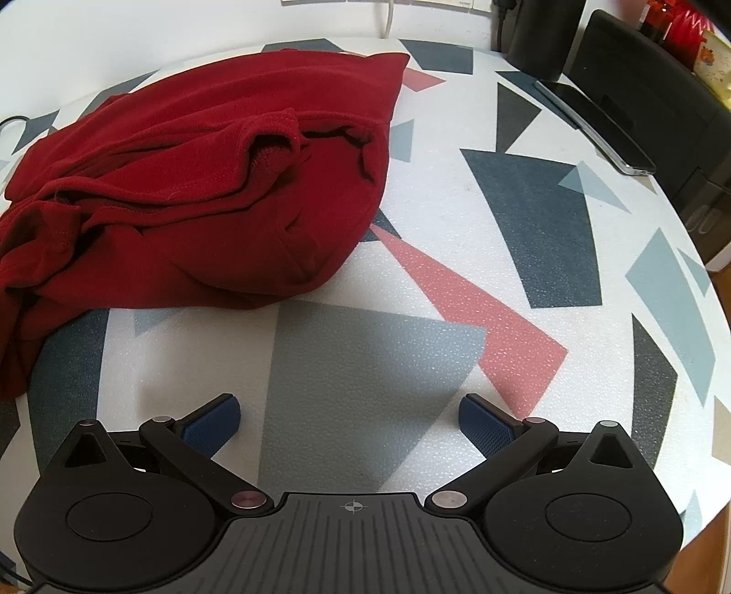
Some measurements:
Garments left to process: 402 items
Camera-to-point at x=448, y=397 range? 15.0 cm
What's the extra depth of the point at x=366, y=204 beyond the red garment at x=205, y=196? 3.1 cm
Compare the depth of the dark phone at x=594, y=128 and the point at x=281, y=459. Which is farther? The dark phone at x=594, y=128
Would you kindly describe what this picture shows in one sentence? An open two-fingered gripper faces a table with a geometric-patterned covering, where a rumpled red piece of fabric lies on the left and a dark phone rests near the right edge.
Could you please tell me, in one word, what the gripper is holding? Nothing
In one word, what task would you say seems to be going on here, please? Folding
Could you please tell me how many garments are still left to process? 402 items
